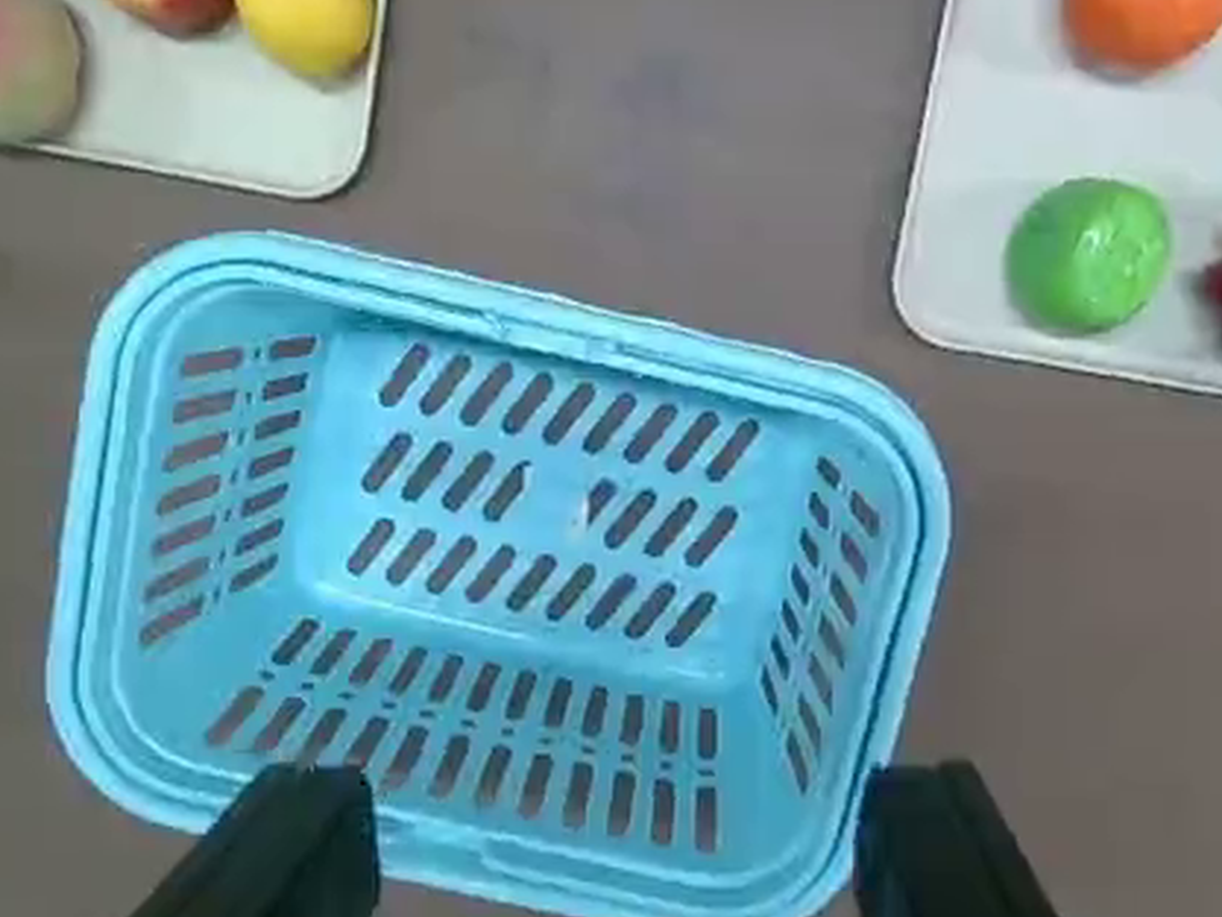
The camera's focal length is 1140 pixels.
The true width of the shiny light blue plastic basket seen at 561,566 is 320 mm.
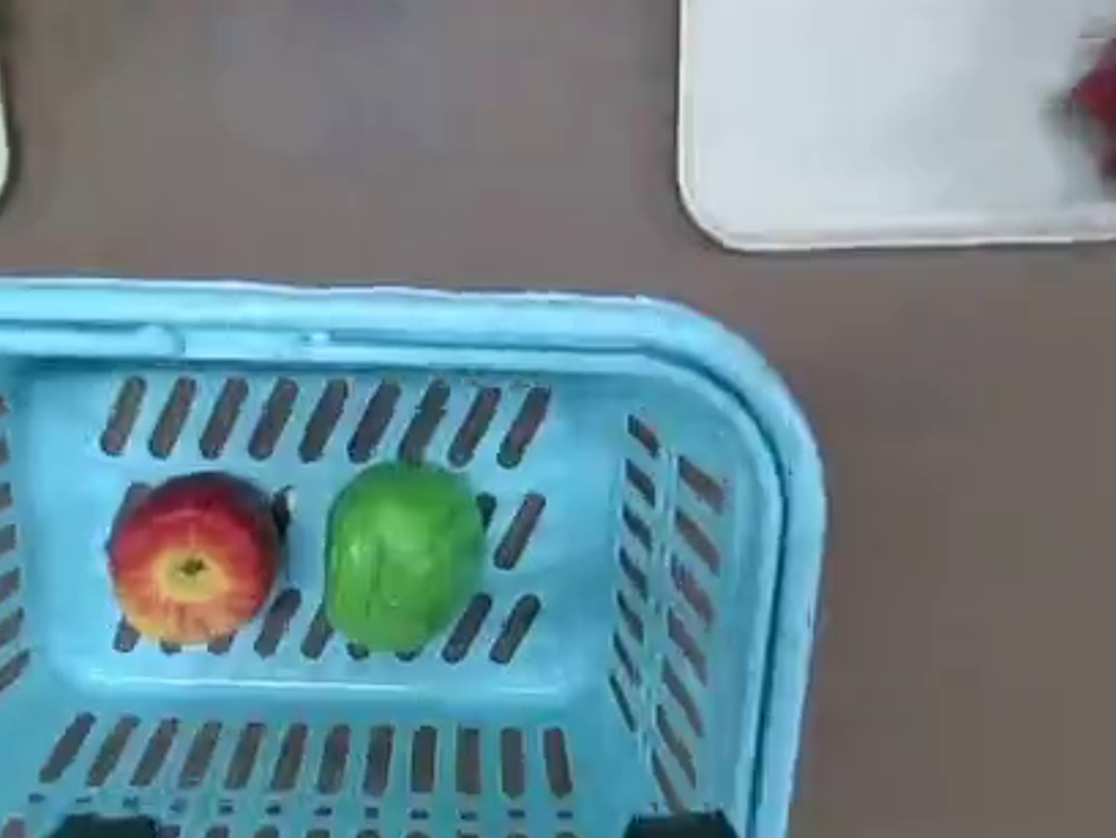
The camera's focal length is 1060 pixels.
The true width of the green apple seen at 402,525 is 65 mm.
